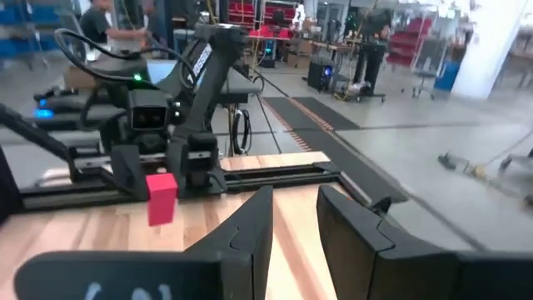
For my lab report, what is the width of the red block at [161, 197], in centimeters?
Around 3.1 centimeters.

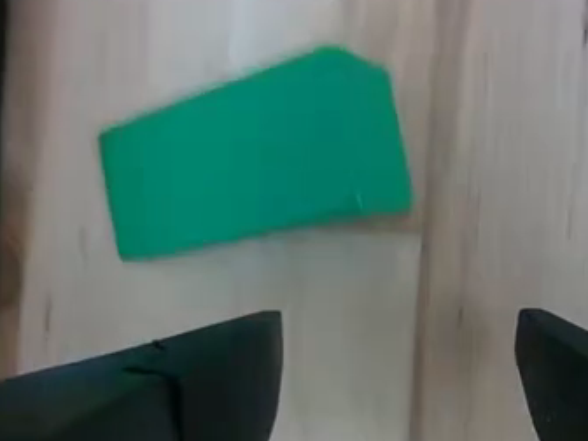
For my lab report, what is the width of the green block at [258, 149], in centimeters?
Around 3.0 centimeters.

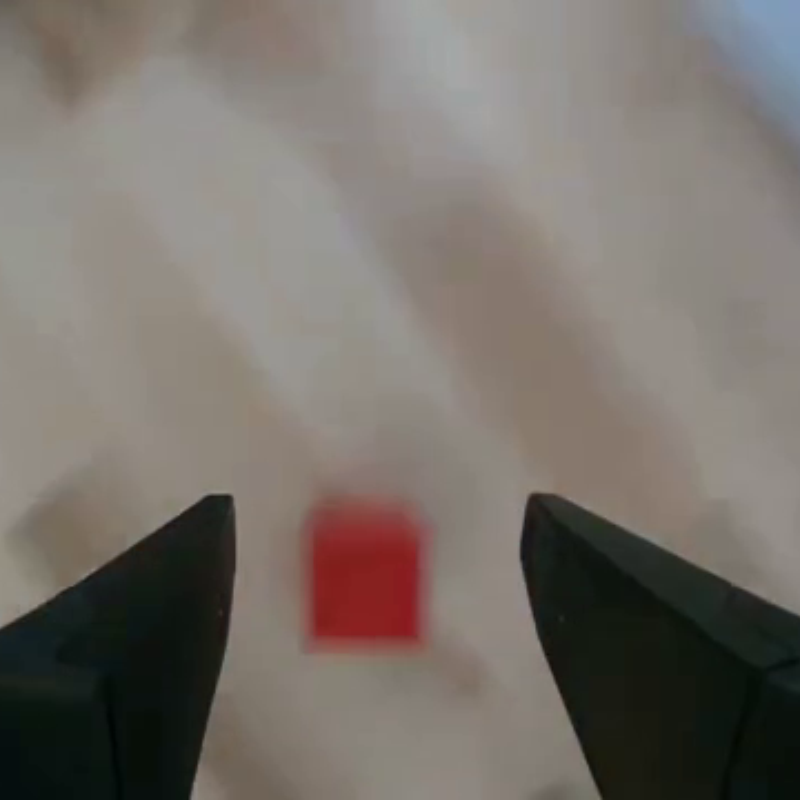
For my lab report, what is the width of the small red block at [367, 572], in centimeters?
Around 2.9 centimeters.

